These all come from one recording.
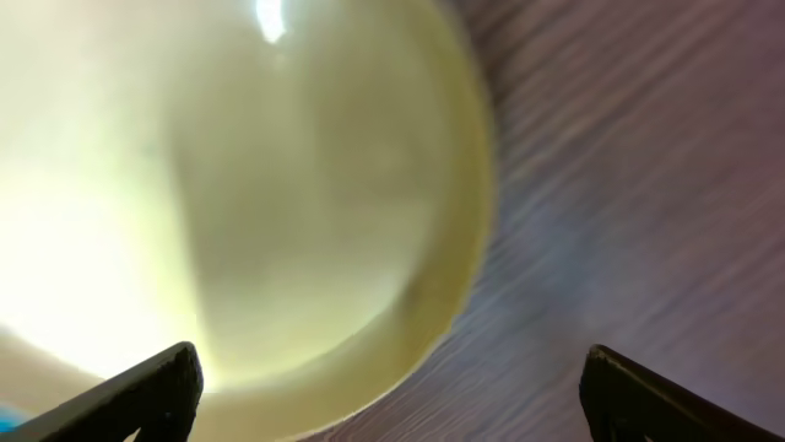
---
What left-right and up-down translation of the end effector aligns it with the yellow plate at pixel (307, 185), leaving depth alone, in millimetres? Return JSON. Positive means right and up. {"right_mm": -28, "up_mm": 25}
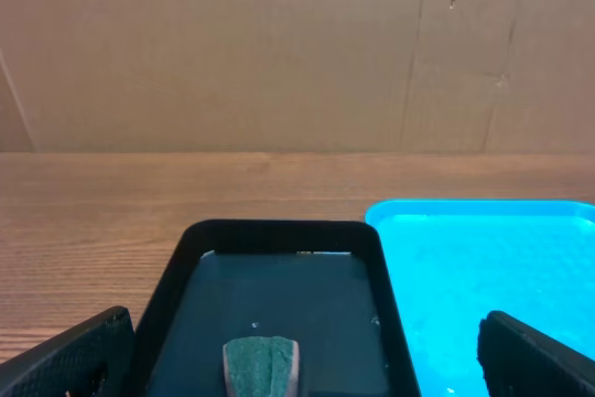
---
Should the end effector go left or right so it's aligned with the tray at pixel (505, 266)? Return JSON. {"value": "right"}
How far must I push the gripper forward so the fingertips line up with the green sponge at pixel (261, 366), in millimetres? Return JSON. {"value_mm": 91}
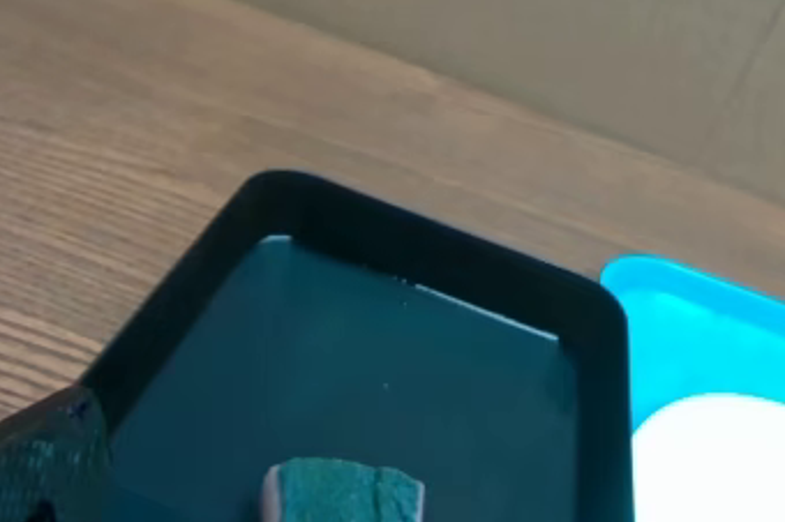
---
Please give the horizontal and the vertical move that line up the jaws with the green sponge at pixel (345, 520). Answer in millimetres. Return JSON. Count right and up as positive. {"right_mm": -39, "up_mm": -128}
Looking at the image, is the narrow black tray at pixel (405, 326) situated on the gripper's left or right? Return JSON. {"value": "left"}
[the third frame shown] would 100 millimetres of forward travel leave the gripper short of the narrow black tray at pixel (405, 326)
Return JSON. {"value": true}
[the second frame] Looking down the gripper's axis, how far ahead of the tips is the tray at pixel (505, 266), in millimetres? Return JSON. {"value_mm": 221}
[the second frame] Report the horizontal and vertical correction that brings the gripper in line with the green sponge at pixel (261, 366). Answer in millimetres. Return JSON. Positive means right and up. {"right_mm": -30, "up_mm": -129}
